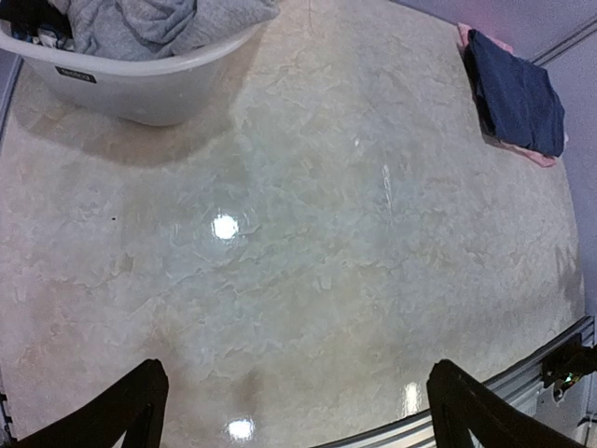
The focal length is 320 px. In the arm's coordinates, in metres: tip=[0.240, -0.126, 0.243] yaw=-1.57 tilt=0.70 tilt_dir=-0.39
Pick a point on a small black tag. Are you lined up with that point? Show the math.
Small black tag: at (86, 78)
Where the gripper would land if it went straight down: (226, 314)
Error right in the image ≈ -0.151 m
Error up in the image ≈ 0.198 m
Image right, in the arm's axes = (cos(yaw), sin(yaw)) = (cos(-1.57), sin(-1.57)) = (0.001, -1.000)
Image up, in the arm's axes = (-sin(yaw), cos(yaw)) = (1.000, 0.001)
Move = error right · image right + error up · image up = -0.151 · (0.001, -1.000) + 0.198 · (1.000, 0.001) = (0.198, 0.151) m
Target = tip + move = (0.240, -0.126) + (0.198, 0.151) = (0.438, 0.025) m
Length of the move = √(0.198² + 0.151²) = 0.249 m
Lined up (within 0.02 m)? 0.249 ≥ 0.02, so no
